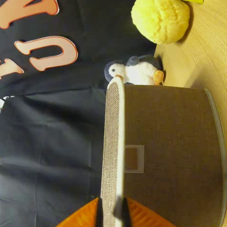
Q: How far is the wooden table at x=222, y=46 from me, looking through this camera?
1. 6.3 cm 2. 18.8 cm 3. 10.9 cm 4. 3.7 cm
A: 2.
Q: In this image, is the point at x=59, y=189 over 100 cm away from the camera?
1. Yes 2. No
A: 2.
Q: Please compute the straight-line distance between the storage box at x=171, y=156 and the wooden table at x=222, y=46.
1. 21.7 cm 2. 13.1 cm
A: 1.
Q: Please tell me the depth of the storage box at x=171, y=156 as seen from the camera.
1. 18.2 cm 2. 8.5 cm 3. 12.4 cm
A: 1.
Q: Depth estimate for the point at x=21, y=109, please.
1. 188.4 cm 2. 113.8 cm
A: 2.
